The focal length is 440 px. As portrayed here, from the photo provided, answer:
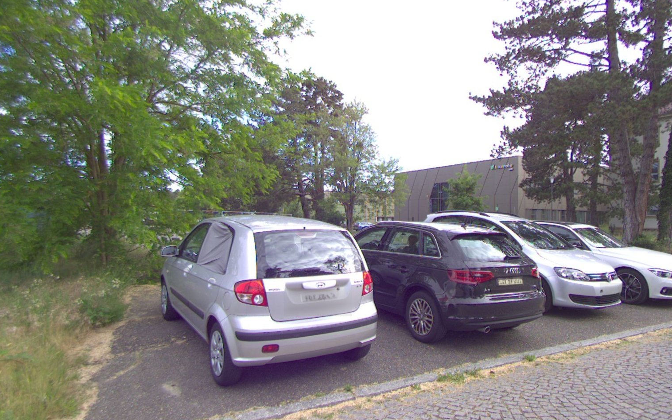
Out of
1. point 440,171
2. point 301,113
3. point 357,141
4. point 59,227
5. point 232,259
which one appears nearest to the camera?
point 232,259

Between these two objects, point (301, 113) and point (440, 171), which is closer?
point (301, 113)

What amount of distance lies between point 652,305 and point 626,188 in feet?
50.0

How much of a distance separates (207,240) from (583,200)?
43469 millimetres

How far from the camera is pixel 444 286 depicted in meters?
5.26

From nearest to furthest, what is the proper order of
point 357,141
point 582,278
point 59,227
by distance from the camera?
point 582,278 → point 59,227 → point 357,141

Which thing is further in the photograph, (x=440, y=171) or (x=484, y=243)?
(x=440, y=171)

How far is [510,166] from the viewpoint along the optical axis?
59.3m

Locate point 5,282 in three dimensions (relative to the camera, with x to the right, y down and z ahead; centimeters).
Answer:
(-530, 112, 703)

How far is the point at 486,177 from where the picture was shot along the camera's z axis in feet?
206

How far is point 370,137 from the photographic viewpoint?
46.2 meters

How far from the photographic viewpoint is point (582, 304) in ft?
22.2

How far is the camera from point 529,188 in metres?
45.8

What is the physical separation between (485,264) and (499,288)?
1.06ft

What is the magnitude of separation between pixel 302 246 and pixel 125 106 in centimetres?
335

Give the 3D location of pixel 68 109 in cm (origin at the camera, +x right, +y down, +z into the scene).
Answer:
(-403, -145, 661)

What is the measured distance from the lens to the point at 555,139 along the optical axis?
17.8m

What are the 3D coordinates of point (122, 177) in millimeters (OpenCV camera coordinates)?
(-3343, -485, 6854)

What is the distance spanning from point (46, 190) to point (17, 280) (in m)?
1.68

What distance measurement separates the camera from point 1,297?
249 inches

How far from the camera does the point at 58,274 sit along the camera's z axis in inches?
300

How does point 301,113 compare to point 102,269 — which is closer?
point 102,269

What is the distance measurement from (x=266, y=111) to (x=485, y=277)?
6120mm
